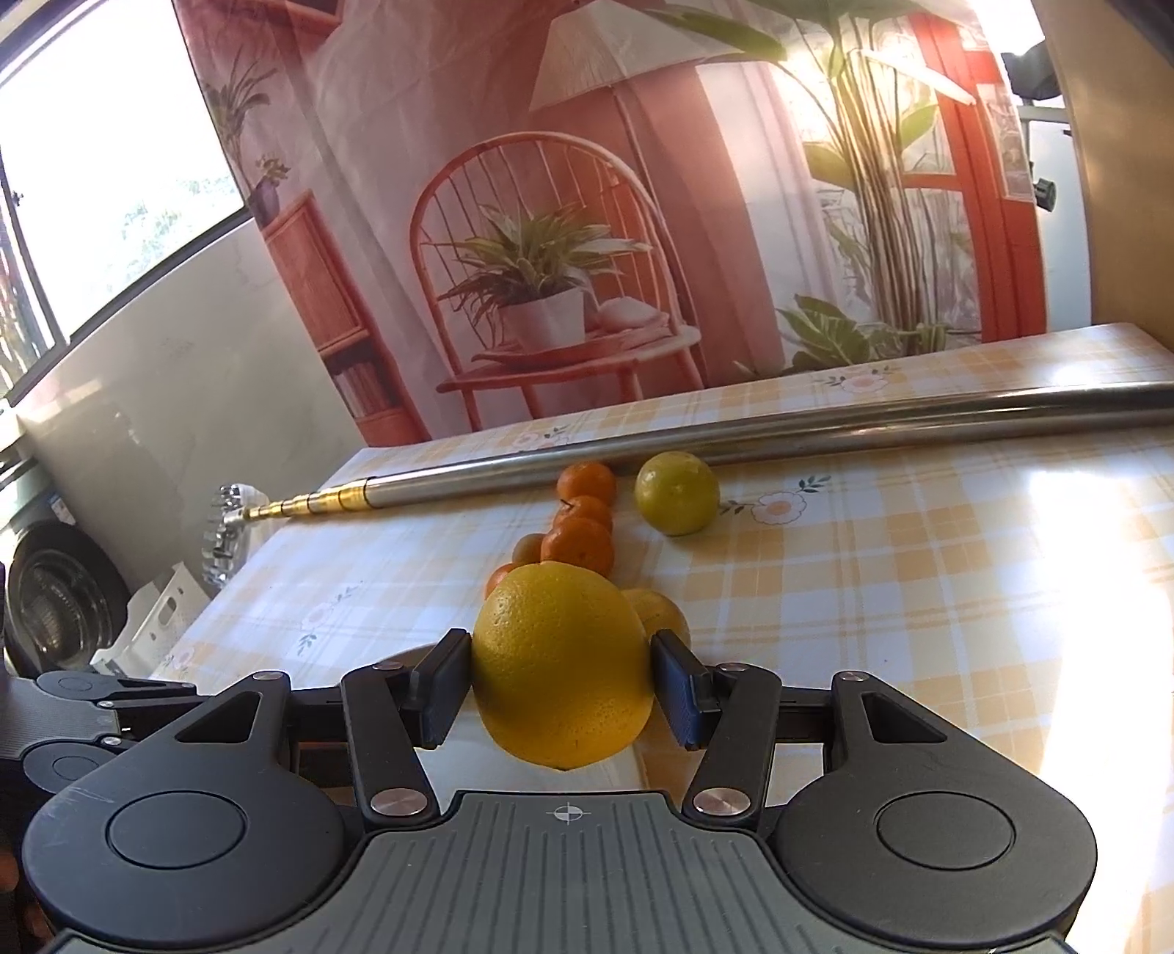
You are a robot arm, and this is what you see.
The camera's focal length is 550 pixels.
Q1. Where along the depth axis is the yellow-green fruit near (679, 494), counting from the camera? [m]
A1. About 0.289 metres

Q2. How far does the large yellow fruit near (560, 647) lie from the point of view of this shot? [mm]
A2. About 120 millimetres

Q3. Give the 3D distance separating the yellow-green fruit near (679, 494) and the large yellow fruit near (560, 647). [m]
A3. About 0.184 metres

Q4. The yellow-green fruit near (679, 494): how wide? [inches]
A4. About 1.8 inches

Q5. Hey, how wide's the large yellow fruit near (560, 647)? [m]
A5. About 0.042 metres

